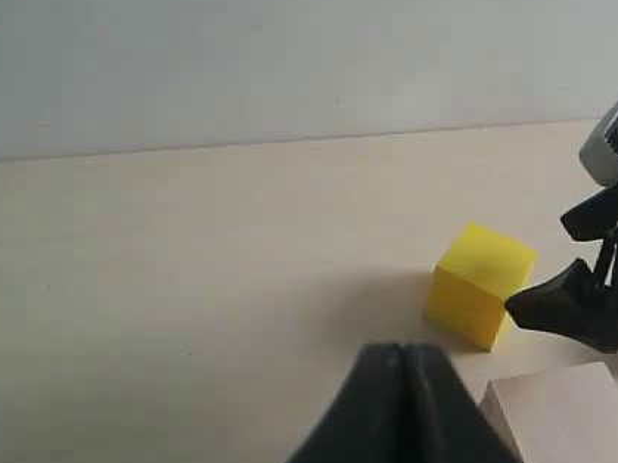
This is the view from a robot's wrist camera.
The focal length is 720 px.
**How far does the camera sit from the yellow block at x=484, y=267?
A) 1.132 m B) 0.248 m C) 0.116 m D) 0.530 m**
D

